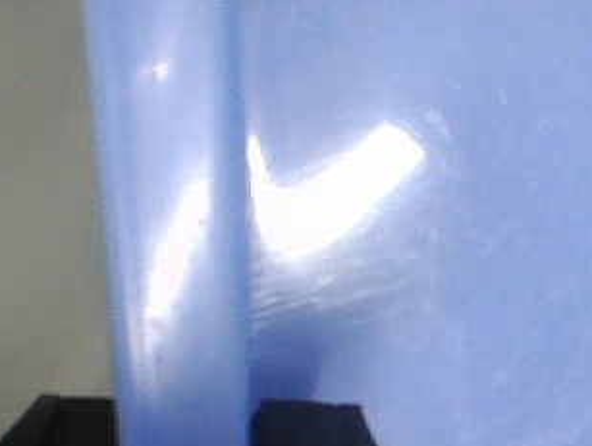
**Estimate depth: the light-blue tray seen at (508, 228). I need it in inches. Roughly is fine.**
Approximately 6 in.

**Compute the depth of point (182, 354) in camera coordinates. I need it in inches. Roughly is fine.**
Approximately 3 in.

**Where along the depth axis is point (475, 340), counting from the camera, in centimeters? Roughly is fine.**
Approximately 15 cm.

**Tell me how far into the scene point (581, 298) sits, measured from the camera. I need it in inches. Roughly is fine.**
Approximately 6 in.

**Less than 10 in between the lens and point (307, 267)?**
Yep.

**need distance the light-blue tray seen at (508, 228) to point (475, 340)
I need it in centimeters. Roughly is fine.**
Approximately 2 cm.

